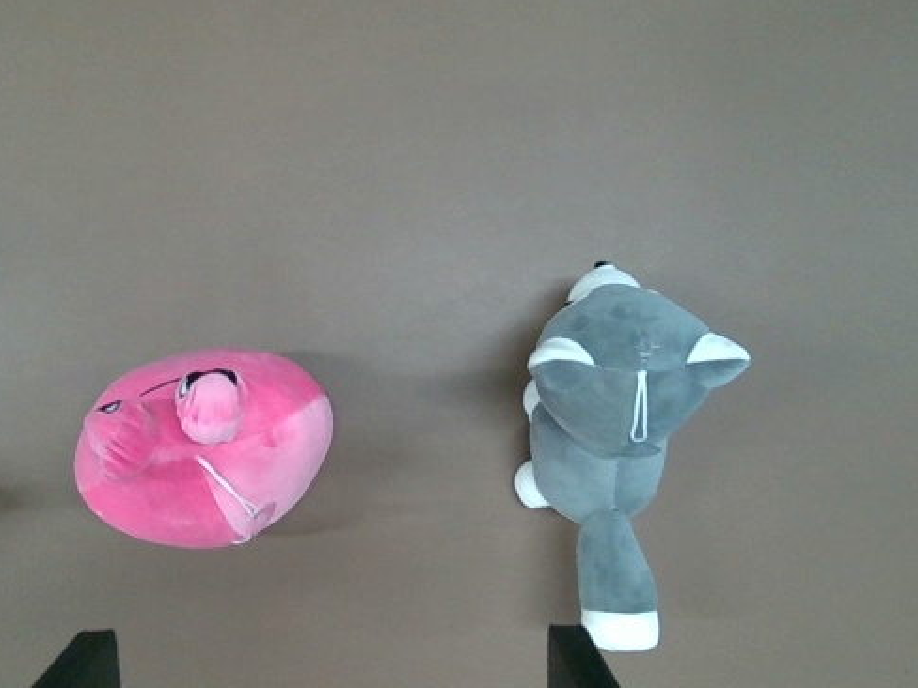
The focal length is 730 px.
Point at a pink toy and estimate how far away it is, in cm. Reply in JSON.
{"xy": [200, 448], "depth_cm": 45.5}
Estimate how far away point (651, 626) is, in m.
0.503
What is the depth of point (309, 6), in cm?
60.9
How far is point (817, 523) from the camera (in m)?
0.613
